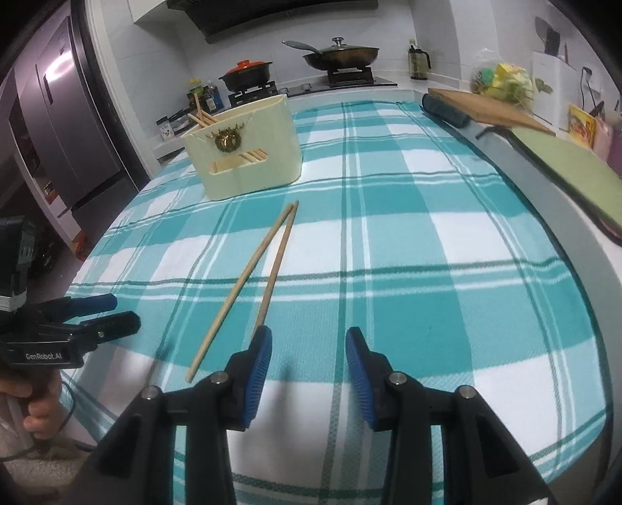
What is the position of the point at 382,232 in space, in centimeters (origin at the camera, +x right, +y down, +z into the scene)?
(7.7, -3.7, 23.2)

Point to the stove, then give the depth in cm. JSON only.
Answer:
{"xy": [338, 77], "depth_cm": 73.5}

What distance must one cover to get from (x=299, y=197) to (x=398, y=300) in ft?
0.639

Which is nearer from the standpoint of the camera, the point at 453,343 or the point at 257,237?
the point at 453,343

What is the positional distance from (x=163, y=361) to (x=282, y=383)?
0.121 metres

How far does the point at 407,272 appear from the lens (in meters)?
0.193

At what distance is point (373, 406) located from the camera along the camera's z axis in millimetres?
69

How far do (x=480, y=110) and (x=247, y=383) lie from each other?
49.6 cm

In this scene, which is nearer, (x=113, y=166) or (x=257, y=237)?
(x=257, y=237)

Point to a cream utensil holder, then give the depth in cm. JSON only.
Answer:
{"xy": [241, 155], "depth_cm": 30.4}

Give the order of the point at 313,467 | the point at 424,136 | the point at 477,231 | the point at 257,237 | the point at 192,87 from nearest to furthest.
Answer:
the point at 313,467 → the point at 477,231 → the point at 257,237 → the point at 424,136 → the point at 192,87

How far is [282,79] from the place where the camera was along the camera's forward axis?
3.251 ft

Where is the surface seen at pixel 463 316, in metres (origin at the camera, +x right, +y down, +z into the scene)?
(0.121, 0.036, 0.153)

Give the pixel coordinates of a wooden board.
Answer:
(490, 106)

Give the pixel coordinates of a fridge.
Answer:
(66, 127)

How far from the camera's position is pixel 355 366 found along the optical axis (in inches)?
3.89

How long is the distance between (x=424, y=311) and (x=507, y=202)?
212 millimetres

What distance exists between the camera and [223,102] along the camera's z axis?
1072mm

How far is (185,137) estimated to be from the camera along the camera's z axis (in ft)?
0.898

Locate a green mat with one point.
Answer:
[564, 166]

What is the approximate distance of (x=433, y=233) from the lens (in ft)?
0.706

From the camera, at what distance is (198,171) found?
32.1 centimetres
